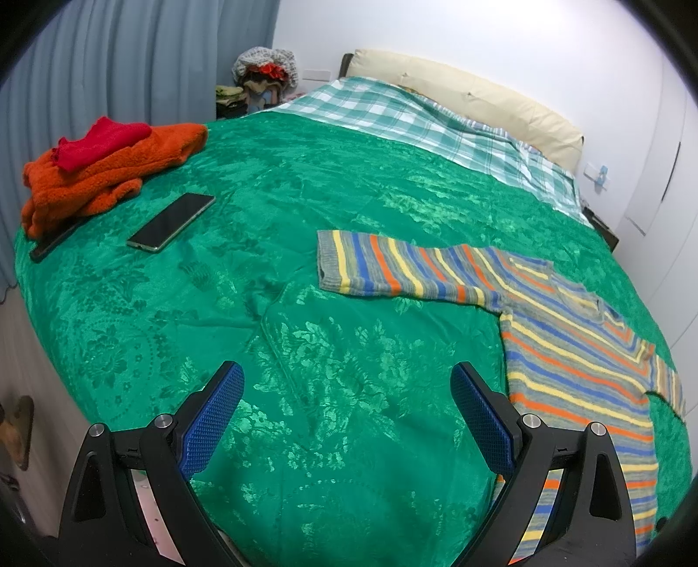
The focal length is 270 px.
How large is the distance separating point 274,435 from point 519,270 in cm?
41.6

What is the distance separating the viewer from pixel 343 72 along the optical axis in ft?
4.678

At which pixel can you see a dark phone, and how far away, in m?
(171, 220), 0.335 m

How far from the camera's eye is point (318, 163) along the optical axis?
571 millimetres

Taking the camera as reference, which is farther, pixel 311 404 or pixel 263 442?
pixel 311 404

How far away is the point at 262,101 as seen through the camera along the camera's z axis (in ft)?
5.356

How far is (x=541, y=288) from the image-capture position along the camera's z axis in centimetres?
34.8

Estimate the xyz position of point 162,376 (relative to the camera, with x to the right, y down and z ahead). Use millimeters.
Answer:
(-140, 67, 165)

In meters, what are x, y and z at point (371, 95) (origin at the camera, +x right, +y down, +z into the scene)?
(0.153, -1.097, 1.233)

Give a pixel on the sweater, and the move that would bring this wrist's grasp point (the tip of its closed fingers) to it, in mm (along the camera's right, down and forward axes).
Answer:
(566, 348), offset (299, 45, 132)

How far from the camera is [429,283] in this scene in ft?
0.962

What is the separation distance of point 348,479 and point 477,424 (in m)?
0.112

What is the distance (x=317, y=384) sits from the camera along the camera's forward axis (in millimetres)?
198

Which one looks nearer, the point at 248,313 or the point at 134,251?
the point at 248,313

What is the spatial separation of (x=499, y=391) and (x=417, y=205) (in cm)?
36.7

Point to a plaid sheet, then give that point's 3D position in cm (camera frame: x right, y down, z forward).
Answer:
(414, 118), at (36.4, -89.3, 116.8)

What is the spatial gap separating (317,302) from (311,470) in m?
0.155

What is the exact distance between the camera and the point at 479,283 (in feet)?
1.093

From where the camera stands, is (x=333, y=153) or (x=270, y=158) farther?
(x=333, y=153)

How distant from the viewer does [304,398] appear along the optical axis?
187 millimetres
